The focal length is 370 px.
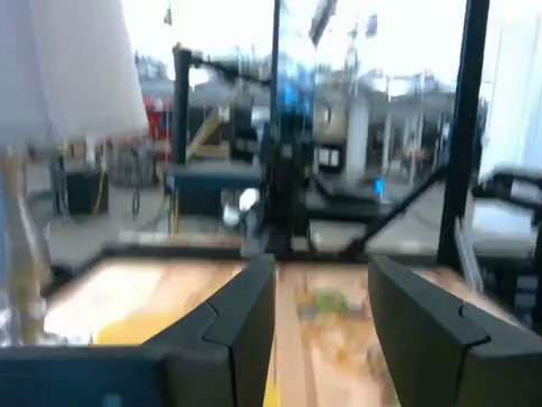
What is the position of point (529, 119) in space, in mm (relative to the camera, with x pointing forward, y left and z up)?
(2973, -2194, 716)

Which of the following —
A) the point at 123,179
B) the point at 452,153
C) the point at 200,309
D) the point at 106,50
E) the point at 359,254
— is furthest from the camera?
the point at 123,179

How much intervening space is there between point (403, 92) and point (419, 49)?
35.8 centimetres

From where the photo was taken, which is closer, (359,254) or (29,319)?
(29,319)

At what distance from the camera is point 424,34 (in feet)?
9.63

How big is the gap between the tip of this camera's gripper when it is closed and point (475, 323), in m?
0.05

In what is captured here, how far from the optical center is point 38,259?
38.6cm

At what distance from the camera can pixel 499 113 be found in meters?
3.06

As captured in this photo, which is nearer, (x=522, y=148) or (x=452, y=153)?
(x=452, y=153)

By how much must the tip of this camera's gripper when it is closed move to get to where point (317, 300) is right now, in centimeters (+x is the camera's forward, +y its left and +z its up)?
(35.1, -4.4, -10.2)

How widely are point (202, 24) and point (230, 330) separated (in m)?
3.31

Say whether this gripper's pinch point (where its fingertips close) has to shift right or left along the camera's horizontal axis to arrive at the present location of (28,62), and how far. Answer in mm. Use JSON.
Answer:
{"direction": "left", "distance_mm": 193}

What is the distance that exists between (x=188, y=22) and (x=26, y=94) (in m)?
3.13

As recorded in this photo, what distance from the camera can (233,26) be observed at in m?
2.89

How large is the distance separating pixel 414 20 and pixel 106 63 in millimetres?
3210

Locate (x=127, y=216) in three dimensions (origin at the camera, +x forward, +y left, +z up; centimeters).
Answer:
(323.8, 124.5, -11.4)

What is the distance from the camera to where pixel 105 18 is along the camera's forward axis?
329 millimetres

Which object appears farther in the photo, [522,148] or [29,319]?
[522,148]

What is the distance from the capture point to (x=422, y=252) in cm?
64.4

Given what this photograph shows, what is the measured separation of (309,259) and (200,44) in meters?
2.87

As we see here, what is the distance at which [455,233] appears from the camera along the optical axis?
0.63 m

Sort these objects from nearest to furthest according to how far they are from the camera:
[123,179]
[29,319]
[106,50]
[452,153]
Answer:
[106,50] → [29,319] → [452,153] → [123,179]

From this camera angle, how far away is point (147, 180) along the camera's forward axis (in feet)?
12.11

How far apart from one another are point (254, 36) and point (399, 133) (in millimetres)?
1464

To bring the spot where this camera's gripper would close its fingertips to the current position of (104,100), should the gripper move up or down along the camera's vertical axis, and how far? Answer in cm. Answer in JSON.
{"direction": "up", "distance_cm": 11.3}

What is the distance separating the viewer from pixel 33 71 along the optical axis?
0.28 m

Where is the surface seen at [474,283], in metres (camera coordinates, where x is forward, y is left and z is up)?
(0.552, -0.319, -0.125)
